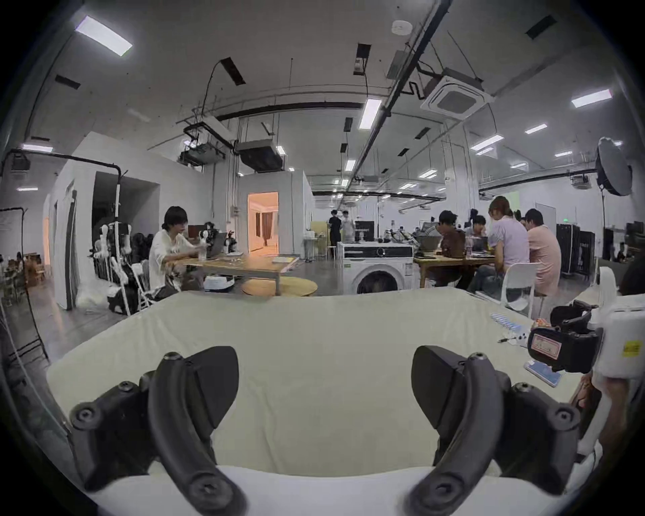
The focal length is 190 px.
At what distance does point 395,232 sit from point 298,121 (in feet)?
21.057

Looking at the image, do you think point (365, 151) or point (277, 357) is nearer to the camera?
point (277, 357)

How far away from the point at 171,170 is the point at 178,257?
4.327 meters

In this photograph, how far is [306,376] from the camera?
449 millimetres

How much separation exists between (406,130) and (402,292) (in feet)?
25.673

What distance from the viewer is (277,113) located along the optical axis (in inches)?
202.14

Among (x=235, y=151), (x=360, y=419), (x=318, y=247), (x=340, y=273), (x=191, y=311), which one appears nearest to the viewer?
(x=360, y=419)

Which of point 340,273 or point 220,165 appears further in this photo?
point 220,165

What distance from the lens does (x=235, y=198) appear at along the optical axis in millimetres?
5844

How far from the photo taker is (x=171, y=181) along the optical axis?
3.693 meters

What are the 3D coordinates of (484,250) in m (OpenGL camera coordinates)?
(1.747, 0.093, -1.589)

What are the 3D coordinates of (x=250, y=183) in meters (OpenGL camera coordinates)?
(-2.488, 2.587, -5.941)

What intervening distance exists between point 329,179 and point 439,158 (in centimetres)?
481.9

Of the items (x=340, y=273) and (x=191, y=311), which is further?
(x=340, y=273)

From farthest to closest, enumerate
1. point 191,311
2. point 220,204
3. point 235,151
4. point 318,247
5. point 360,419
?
point 318,247 → point 220,204 → point 235,151 → point 191,311 → point 360,419

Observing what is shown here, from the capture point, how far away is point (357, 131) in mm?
6565

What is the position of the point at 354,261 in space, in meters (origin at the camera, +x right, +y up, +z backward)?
(0.243, -0.021, -1.449)

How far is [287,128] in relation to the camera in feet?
20.143

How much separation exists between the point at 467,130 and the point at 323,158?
244.14 inches

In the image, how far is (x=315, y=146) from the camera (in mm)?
7475

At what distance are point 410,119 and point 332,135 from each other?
322.7 centimetres

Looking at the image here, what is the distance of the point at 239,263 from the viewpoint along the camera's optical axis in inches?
51.27

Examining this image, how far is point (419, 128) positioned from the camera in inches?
228.02
